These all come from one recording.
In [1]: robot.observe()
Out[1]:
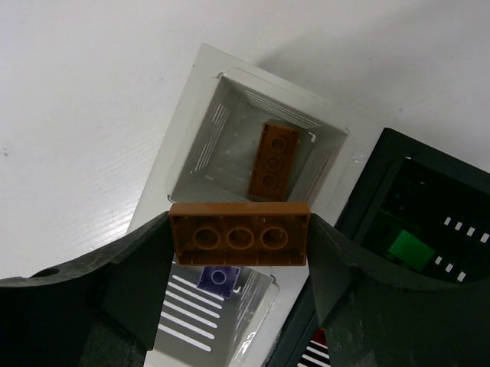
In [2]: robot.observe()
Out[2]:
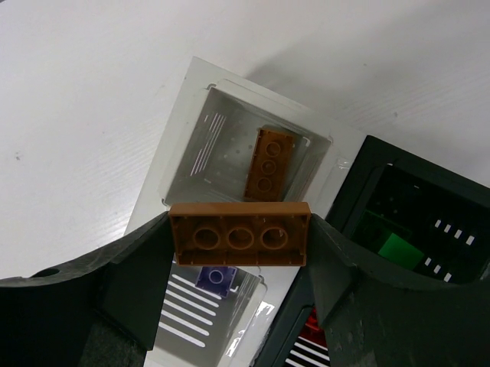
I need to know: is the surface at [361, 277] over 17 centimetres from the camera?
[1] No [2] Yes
1
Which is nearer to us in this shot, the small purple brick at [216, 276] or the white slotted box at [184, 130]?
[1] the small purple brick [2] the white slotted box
2
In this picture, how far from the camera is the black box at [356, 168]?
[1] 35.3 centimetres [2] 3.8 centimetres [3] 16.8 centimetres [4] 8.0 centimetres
3
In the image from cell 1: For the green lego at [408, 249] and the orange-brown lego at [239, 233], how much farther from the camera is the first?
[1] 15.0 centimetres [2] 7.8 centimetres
2
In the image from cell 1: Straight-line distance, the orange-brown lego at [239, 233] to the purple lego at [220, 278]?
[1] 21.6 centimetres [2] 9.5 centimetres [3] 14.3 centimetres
3
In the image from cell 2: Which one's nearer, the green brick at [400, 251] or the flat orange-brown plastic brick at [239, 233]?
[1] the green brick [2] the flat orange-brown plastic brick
2
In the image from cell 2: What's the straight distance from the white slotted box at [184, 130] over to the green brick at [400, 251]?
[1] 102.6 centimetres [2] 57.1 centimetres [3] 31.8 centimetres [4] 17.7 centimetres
4
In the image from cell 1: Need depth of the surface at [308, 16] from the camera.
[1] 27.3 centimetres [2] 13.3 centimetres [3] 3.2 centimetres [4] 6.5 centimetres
1
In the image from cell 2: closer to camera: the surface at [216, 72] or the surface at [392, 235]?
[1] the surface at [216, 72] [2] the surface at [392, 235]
1
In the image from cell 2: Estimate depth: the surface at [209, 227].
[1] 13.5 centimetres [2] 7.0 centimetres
1
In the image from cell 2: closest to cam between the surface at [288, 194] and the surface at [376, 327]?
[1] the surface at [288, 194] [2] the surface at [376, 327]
2
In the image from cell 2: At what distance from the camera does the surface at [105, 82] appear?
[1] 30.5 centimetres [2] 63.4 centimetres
1
